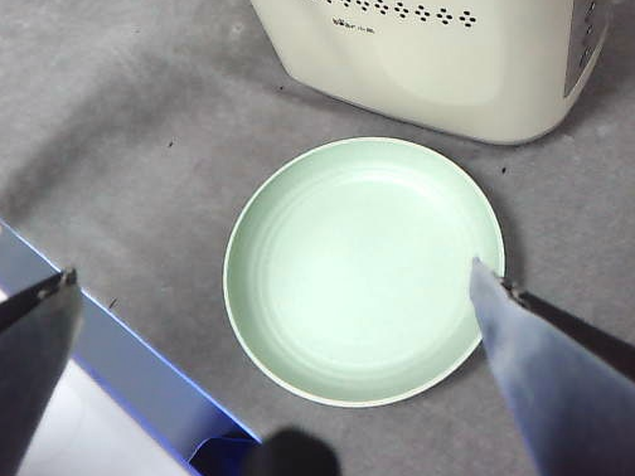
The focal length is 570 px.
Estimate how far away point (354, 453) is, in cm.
36.4
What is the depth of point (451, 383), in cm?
36.5
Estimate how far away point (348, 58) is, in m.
0.42
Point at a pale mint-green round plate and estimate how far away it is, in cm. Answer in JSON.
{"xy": [363, 268], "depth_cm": 41.7}
